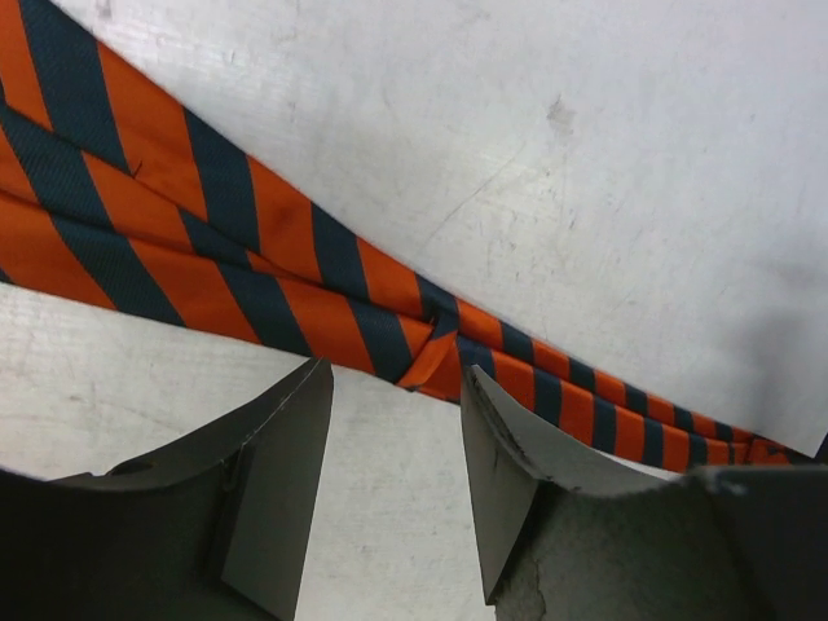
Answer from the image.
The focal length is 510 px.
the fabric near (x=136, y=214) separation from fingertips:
12 cm
